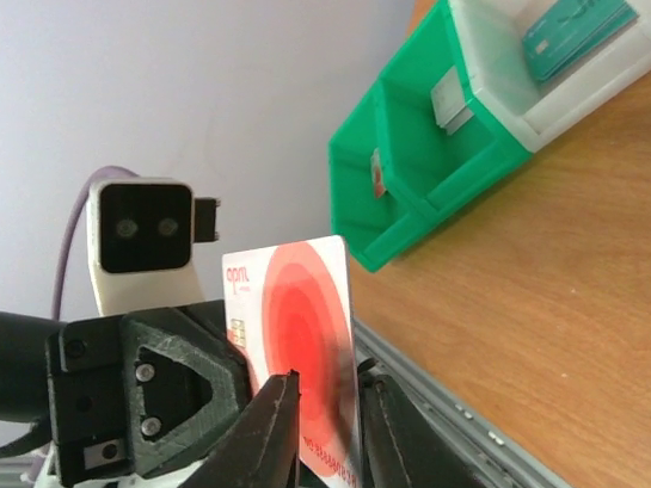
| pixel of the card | x=296, y=320 |
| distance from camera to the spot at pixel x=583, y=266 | 34 cm |
